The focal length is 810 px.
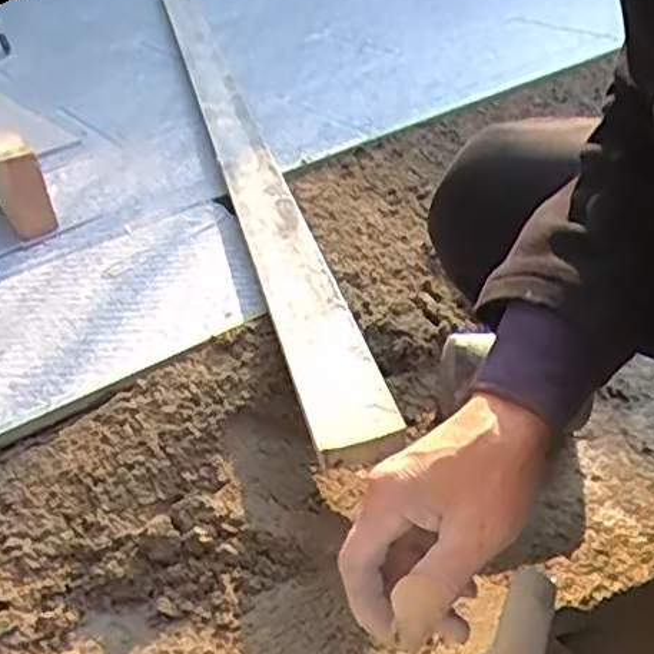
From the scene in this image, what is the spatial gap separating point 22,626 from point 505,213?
1.549 ft

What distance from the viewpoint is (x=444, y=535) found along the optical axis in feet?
1.329

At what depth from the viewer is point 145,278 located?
0.961 m

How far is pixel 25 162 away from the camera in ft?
3.390

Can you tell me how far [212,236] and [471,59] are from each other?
762 millimetres

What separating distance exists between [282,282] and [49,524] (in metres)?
0.342

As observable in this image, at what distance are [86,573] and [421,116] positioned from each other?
92.4 centimetres

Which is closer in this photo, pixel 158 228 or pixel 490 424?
pixel 490 424

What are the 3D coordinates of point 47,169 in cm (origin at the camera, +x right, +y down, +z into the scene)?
(-40.9, -23.1, 119.4)

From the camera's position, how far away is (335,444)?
2.110 ft

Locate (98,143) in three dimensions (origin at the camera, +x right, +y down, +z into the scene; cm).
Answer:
(-37.7, -30.1, 134.3)

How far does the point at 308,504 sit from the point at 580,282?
359 mm

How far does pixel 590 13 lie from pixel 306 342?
4.157 feet

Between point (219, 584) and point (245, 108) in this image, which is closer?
point (219, 584)

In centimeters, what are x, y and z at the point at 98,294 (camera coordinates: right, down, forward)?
(-26.7, -3.8, 94.3)

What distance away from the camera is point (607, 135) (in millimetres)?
472

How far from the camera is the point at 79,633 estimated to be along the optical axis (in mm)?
624

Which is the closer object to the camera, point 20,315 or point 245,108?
point 20,315

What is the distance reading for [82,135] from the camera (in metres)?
1.391

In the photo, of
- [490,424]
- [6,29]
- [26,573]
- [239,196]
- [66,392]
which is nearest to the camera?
[490,424]

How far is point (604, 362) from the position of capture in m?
0.449

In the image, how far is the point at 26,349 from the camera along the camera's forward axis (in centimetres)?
85.6

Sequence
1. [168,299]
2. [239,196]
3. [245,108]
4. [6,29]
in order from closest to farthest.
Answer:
[168,299]
[239,196]
[245,108]
[6,29]
